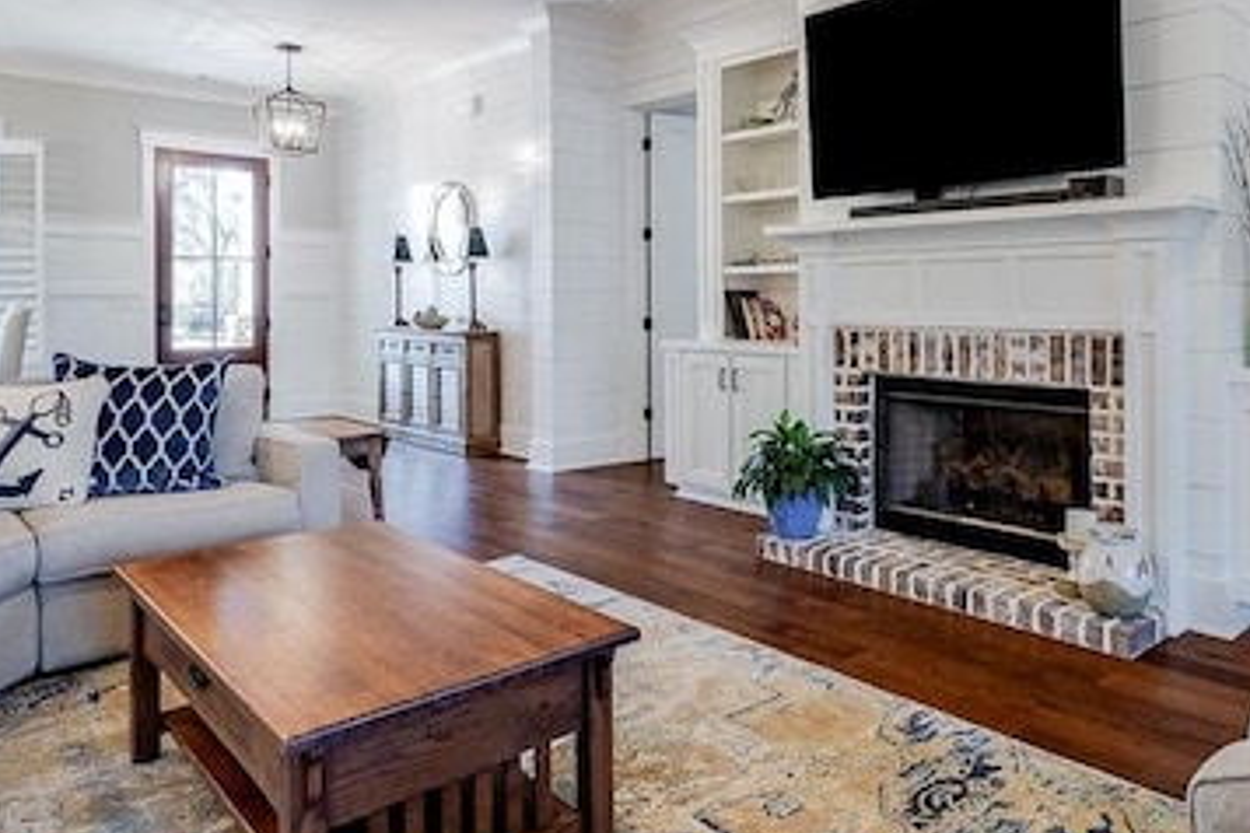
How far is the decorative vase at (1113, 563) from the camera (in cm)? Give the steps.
Opposite edges: (1114, 523), (1114, 618)
True size ≈ 29.8 cm
Size in pixels = 618 − 523 = 95 px
Focal length ≈ 940 px
Distance = focal length × true size / size in pixels = 940 × 29.8 / 95 = 294.9 cm
